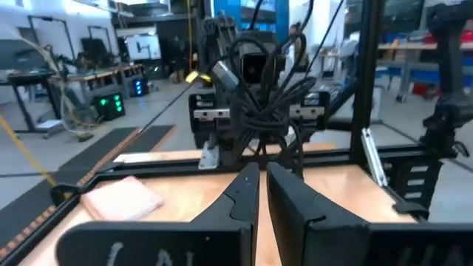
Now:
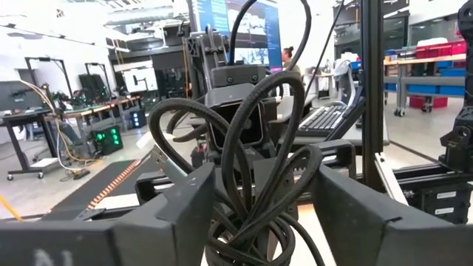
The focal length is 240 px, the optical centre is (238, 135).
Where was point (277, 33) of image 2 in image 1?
[286, 9]
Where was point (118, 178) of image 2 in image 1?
[120, 144]
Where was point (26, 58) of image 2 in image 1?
[29, 17]
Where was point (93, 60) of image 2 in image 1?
[95, 23]
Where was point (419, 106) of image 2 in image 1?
[421, 93]
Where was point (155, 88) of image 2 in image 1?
[158, 57]
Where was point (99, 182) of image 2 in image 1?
[103, 146]
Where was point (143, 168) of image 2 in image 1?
[145, 136]
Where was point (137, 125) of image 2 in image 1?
[139, 94]
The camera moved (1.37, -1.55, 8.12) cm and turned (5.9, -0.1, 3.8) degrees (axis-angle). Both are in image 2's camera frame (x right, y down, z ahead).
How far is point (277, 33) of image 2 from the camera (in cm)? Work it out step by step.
Match in image 1: (286, 9)
Lens distortion: small
Corrected for the turn = (286, 9) rotated by (-5.9, 0.1, -3.8) degrees = (277, 36)
Shift in y = 36 - 33 = 3 px, too small to triangulate
Depth ~ 138.2 cm
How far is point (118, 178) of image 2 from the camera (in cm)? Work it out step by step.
Match in image 1: (120, 144)
Lens distortion: small
Corrected for the turn = (120, 144) rotated by (-5.9, 0.1, -3.8) degrees = (121, 177)
Shift in x = 121 - 118 = 3 px, too small to triangulate
Depth ~ 314.2 cm
